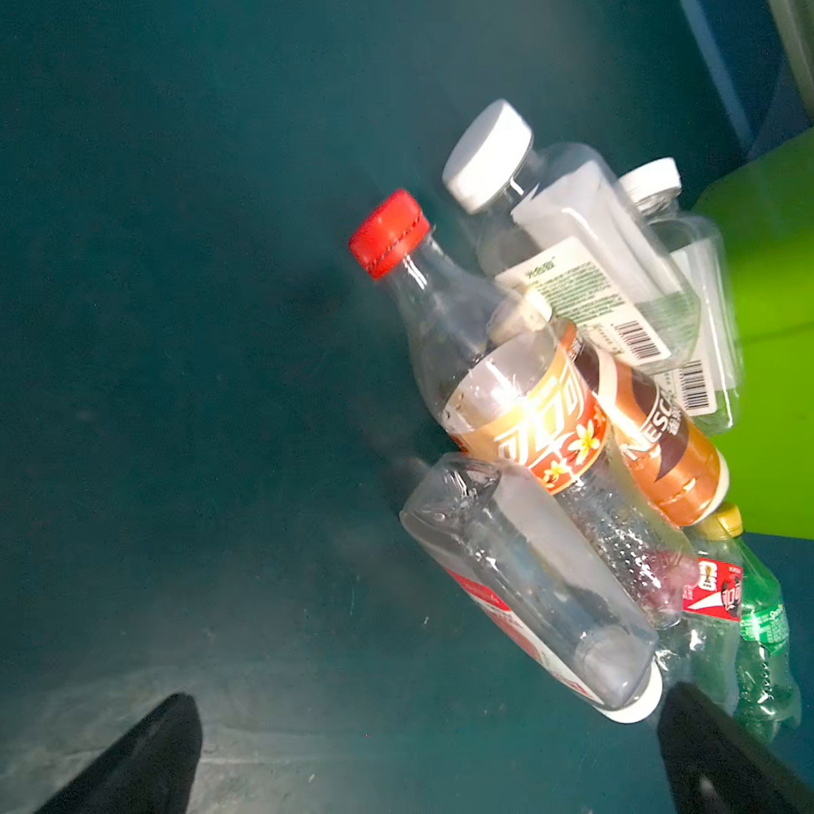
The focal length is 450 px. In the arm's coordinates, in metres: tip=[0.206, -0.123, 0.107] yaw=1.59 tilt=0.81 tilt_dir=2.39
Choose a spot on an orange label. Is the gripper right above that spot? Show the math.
Orange label: pixel (549, 436)
Going straight down, the gripper lands at: (266, 602)
Error right in the picture ≈ 0.092 m
Error up in the picture ≈ 0.058 m
Picture right, in the arm's axes = (cos(yaw), sin(yaw)) = (cos(1.59), sin(1.59)) = (-0.019, 1.000)
Picture up, in the arm's axes = (-sin(yaw), cos(yaw)) = (-1.000, -0.019)
Move = error right × picture right + error up × picture up = 0.092 × (-0.019, 1.000) + 0.058 × (-1.000, -0.019) = (-0.060, 0.091) m
Goal = tip + move = (0.206, -0.123) + (-0.060, 0.091) = (0.146, -0.032) m
Length of the move = √((-0.060)² + 0.091²) = 0.109 m
Lined up (within 0.02 m)? 0.109 ≥ 0.02, so no
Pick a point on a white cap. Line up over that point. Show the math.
White cap: pixel (490, 150)
Going straight down, the gripper lands at: (266, 602)
Error right in the picture ≈ 0.072 m
Error up in the picture ≈ 0.170 m
Picture right, in the arm's axes = (cos(yaw), sin(yaw)) = (cos(1.59), sin(1.59)) = (-0.019, 1.000)
Picture up, in the arm's axes = (-sin(yaw), cos(yaw)) = (-1.000, -0.019)
Move = error right × picture right + error up × picture up = 0.072 × (-0.019, 1.000) + 0.170 × (-1.000, -0.019) = (-0.171, 0.069) m
Goal = tip + move = (0.206, -0.123) + (-0.171, 0.069) = (0.035, -0.054) m
Length of the move = √((-0.171)² + 0.069²) = 0.184 m
Lined up before moving (within 0.02 m)? 0.184 ≥ 0.02, so no
